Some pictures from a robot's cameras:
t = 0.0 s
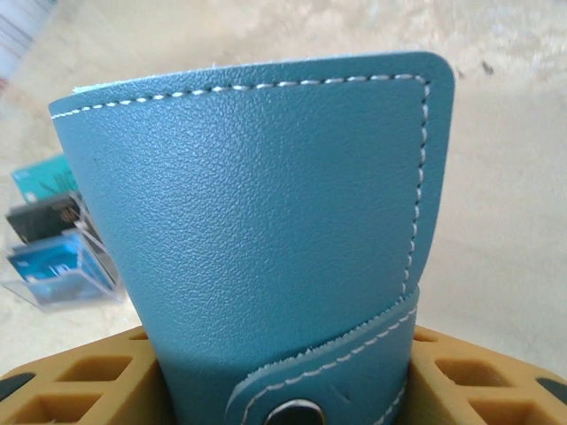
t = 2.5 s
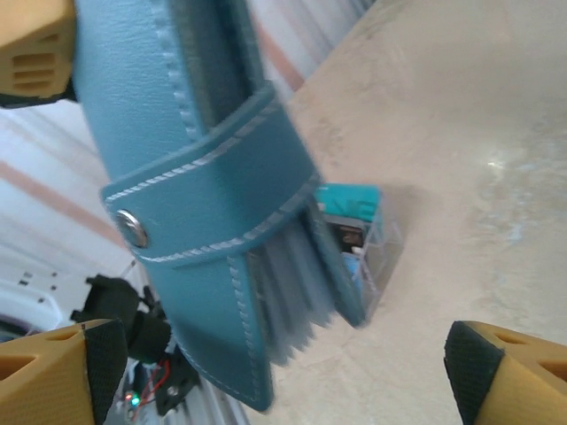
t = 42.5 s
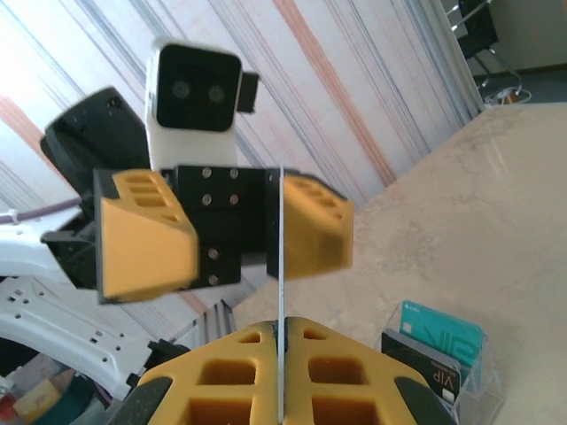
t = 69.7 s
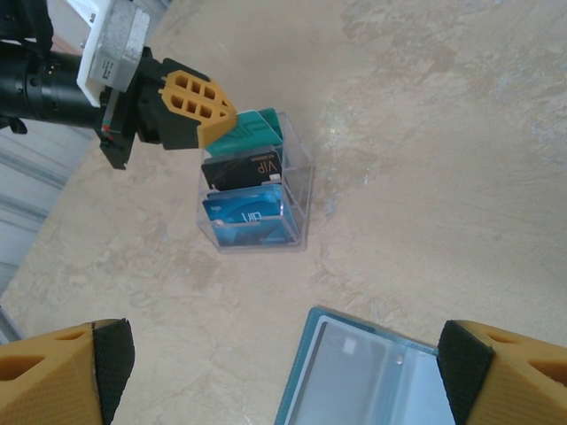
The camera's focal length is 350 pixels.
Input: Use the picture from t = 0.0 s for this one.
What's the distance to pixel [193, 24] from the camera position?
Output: 16.9in
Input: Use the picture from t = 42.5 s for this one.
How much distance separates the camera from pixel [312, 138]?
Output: 29.4in
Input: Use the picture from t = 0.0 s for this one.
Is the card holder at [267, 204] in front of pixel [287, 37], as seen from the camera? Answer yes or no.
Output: yes
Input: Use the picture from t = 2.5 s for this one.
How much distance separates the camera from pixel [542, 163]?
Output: 12.6in
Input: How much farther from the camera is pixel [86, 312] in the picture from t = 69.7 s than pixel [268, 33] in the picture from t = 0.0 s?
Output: 4.1in
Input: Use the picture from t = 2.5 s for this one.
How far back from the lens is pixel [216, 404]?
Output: 15.9in
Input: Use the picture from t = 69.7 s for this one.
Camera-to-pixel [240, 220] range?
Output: 13.6in
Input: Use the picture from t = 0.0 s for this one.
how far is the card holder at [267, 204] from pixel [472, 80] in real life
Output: 9.9in
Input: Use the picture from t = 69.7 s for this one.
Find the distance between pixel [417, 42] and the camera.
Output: 14.2in
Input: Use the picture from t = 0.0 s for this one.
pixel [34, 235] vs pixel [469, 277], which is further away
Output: pixel [34, 235]
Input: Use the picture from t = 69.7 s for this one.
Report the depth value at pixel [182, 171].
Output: 18.8in
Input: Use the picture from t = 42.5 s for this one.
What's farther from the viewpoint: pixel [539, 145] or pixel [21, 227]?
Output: pixel [539, 145]
